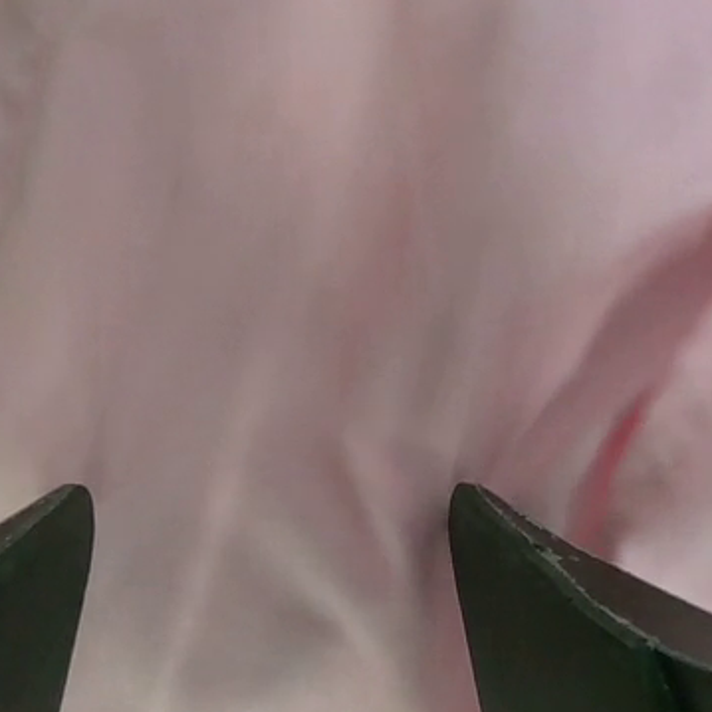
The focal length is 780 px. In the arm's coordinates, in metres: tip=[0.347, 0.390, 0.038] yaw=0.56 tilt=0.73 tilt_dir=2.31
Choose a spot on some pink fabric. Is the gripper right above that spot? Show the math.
Pink fabric: at (326, 219)
Going straight down, the gripper lands at: (270, 500)
Offset right in the image: about 0.010 m
Offset up in the image: about 0.052 m
Image right, in the arm's axes = (cos(yaw), sin(yaw)) = (cos(0.56), sin(0.56)) = (0.847, 0.531)
Image up, in the arm's axes = (-sin(yaw), cos(yaw)) = (-0.531, 0.847)
Move = offset right * image right + offset up * image up = 0.010 * (0.847, 0.531) + 0.052 * (-0.531, 0.847) = (-0.019, 0.049) m
Target = tip + move = (0.347, 0.390) + (-0.019, 0.049) = (0.328, 0.439) m
Distance to move = sqrt((-0.019)^2 + 0.049^2) = 0.053 m
Lined up (within 0.02 m)? 0.053 >= 0.02, so no
